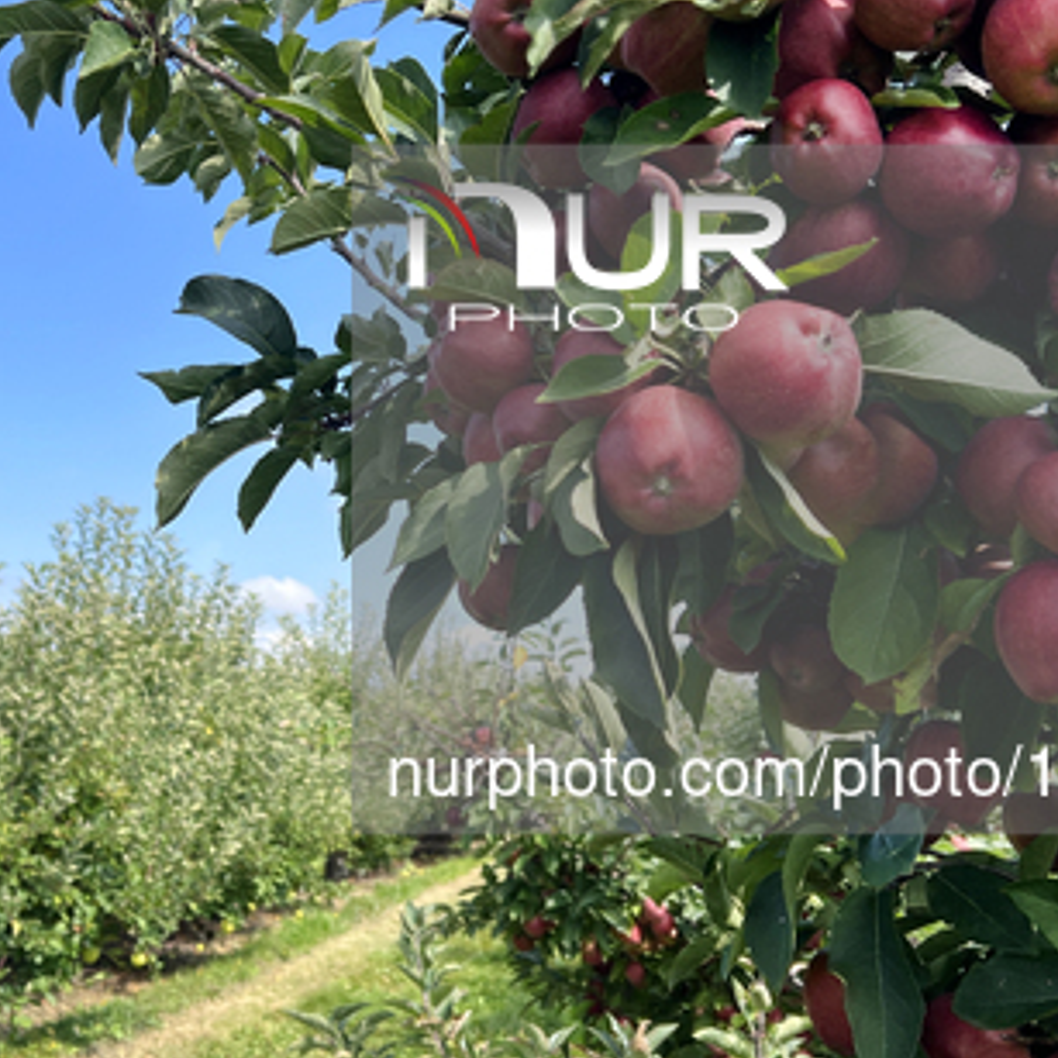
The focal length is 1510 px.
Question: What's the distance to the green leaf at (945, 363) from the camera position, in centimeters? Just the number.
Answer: 64.6

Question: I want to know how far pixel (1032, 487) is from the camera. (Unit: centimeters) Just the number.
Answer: 66.6

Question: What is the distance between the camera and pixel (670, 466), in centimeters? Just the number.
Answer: 63.6

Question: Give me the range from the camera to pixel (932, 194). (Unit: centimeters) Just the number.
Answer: 66.5

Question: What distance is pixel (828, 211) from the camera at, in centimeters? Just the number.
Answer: 68.4

